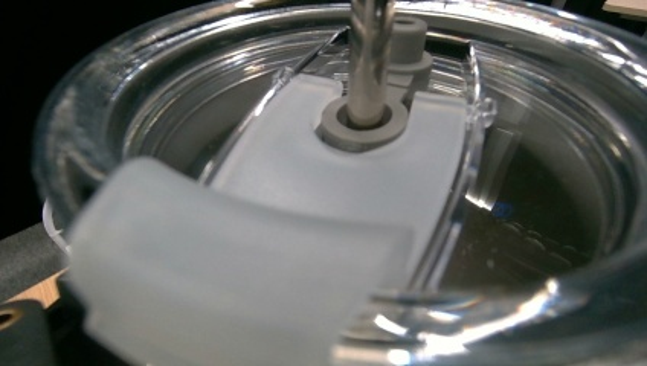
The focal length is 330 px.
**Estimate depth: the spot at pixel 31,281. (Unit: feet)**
about 4.0 ft

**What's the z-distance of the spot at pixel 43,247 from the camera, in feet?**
about 4.4 ft

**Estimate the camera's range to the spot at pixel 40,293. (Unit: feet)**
about 1.4 ft

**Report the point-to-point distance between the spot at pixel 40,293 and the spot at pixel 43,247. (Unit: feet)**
about 3.9 ft

